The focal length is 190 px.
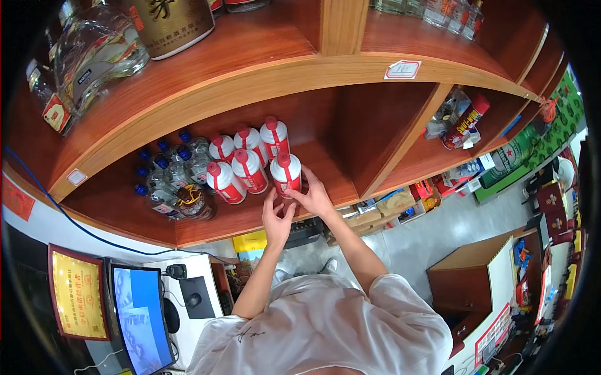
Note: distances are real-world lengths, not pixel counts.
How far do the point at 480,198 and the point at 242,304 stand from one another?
255.6 centimetres

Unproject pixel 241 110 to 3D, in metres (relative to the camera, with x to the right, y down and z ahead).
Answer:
(-0.145, -0.191, 0.454)

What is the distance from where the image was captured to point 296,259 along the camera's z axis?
154.1 centimetres

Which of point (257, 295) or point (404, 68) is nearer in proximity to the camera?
point (404, 68)

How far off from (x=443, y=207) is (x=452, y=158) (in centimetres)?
124.5

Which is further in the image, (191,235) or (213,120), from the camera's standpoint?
(191,235)

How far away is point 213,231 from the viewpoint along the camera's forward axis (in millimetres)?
553

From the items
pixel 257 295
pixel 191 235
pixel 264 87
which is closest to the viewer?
pixel 264 87

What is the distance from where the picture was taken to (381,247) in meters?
1.533

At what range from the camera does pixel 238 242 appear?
123.6 centimetres

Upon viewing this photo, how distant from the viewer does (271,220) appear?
479 millimetres

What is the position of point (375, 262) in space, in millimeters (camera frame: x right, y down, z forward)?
(179, 180, 404)

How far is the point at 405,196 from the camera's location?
2.844 ft

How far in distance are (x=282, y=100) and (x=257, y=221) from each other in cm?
36.9

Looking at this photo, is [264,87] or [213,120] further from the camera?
[213,120]

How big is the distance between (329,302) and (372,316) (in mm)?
116

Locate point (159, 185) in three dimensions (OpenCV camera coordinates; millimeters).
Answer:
(-407, 1, 459)

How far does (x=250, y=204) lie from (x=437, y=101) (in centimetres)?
54.7

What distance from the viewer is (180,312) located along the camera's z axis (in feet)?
2.074

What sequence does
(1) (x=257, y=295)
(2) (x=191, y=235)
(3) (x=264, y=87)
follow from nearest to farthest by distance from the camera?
(3) (x=264, y=87), (1) (x=257, y=295), (2) (x=191, y=235)

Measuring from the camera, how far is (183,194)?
0.436 m

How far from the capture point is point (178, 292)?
0.669m

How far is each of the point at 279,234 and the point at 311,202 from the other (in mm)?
114
